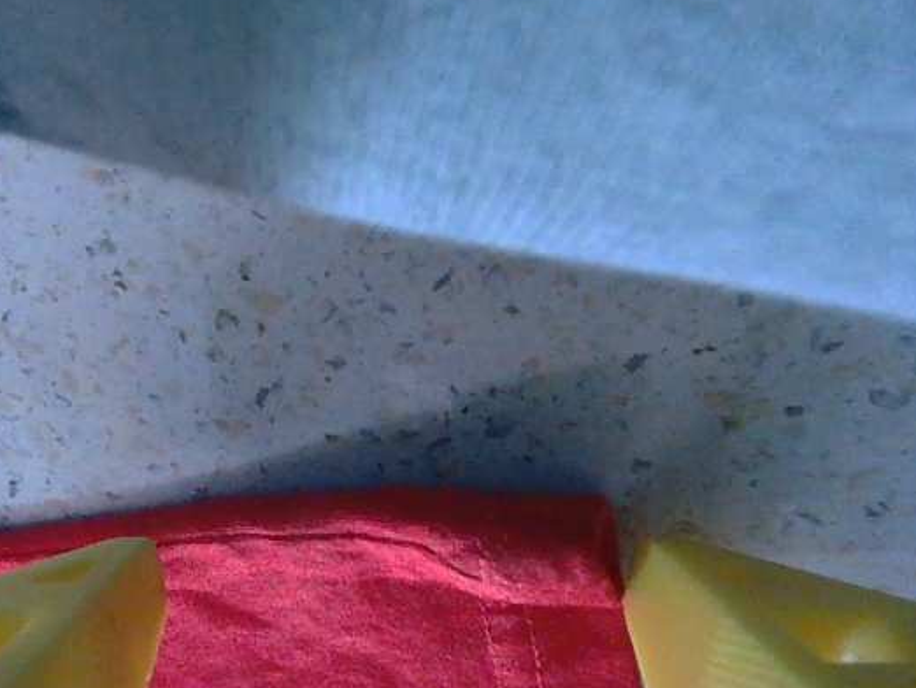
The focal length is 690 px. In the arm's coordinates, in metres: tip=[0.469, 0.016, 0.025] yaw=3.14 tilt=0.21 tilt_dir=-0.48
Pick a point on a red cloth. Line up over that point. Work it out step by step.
Red cloth: at (383, 608)
Where the gripper would land: (402, 536)
Offset right in the picture ≈ -0.003 m
Offset up in the picture ≈ -0.015 m
Picture right, in the arm's axes = (cos(yaw), sin(yaw)) = (cos(3.14), sin(3.14)) = (-1.000, 0.002)
Picture up, in the arm's axes = (-sin(yaw), cos(yaw)) = (-0.002, -1.000)
Move = offset right · picture right + offset up · picture up = -0.003 · (-1.000, 0.002) + (-0.015) · (-0.002, -1.000) = (0.003, 0.015) m
Goal = tip + move = (0.469, 0.016) + (0.003, 0.015) = (0.472, 0.031) m
Distance to move = √(0.003² + 0.015²) = 0.015 m
Lined up before the move (within 0.02 m)? 0.015 < 0.02, so yes
